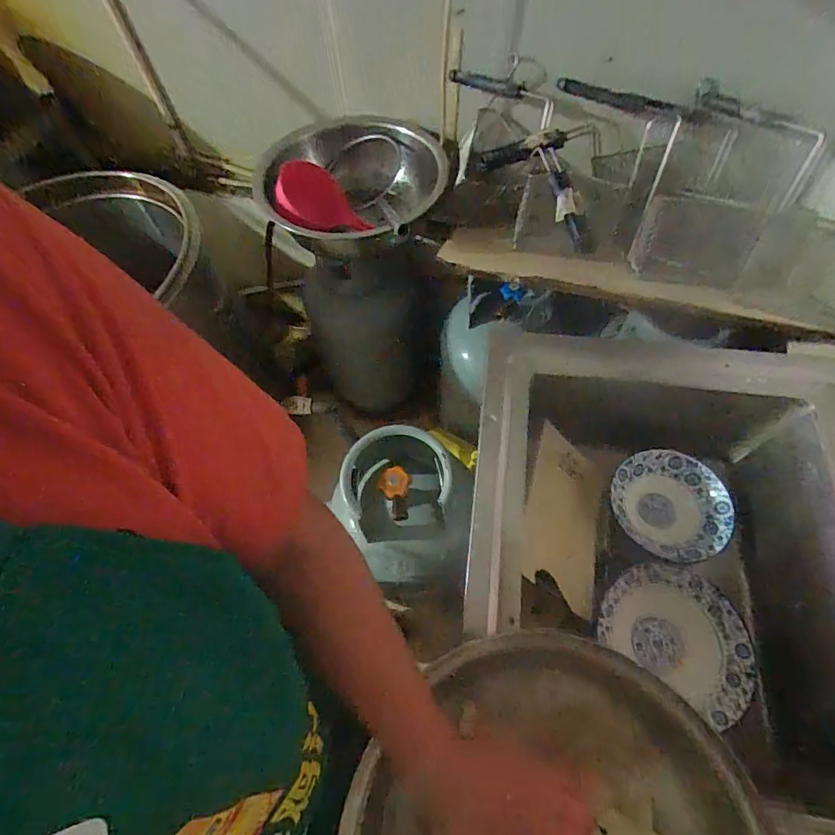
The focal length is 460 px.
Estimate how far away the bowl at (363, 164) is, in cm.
94.6
